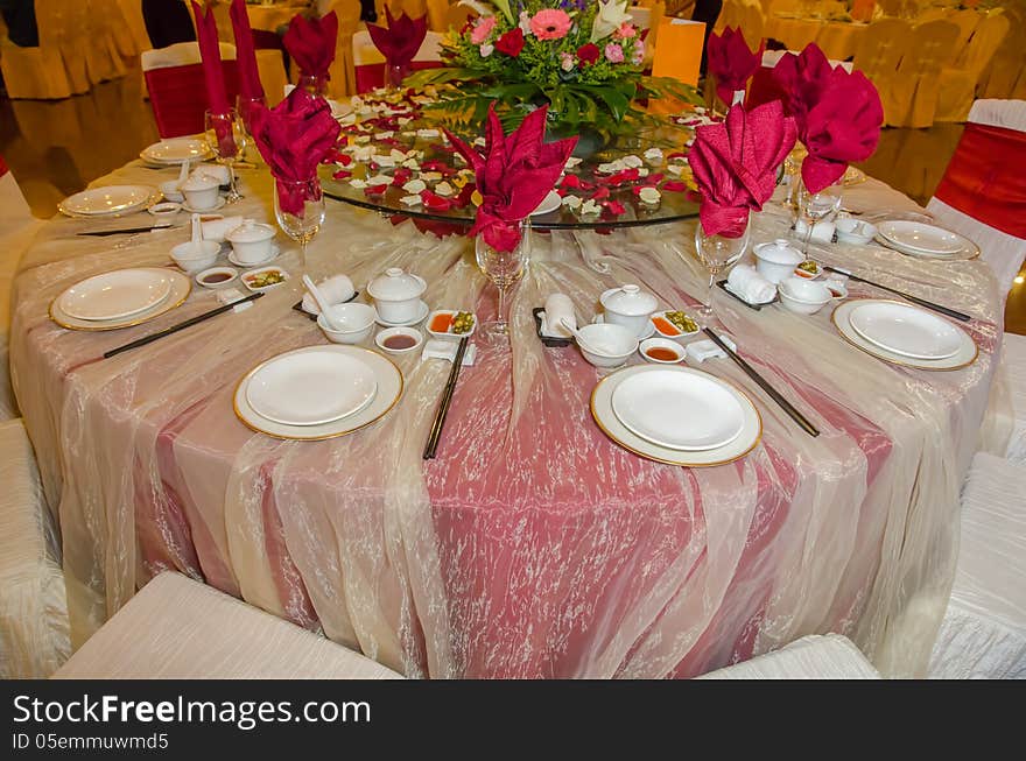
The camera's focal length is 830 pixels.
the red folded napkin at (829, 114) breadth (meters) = 0.16
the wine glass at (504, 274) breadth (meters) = 0.06
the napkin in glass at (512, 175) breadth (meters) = 0.21
